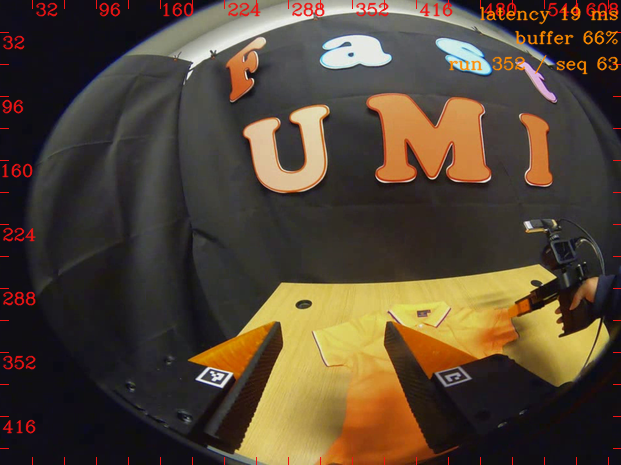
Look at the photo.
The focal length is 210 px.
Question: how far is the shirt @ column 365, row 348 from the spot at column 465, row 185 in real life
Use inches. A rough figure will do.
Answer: Straight-line distance, the spot at column 465, row 185 to the shirt @ column 365, row 348: 24 inches.

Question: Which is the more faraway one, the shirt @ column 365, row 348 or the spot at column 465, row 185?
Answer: Between the spot at column 465, row 185 and the shirt @ column 365, row 348, the one that lies farther from the camera is the spot at column 465, row 185.

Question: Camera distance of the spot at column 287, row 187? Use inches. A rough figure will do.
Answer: Looking through the camera, the spot at column 287, row 187 is about 27 inches away.

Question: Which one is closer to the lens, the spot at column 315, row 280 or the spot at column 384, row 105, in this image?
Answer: In the comparison between the spot at column 315, row 280 and the spot at column 384, row 105, the closer to the camera is the spot at column 384, row 105.

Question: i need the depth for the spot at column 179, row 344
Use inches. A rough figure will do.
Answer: The range from the camera to the spot at column 179, row 344 is 23 inches.

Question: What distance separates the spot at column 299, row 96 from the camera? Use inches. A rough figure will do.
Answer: The depth of the spot at column 299, row 96 is 23 inches.

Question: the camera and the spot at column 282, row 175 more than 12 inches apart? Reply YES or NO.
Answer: YES

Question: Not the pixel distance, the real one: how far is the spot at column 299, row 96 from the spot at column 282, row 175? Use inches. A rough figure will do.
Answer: The real-world distance between the spot at column 299, row 96 and the spot at column 282, row 175 is approximately 14 inches.

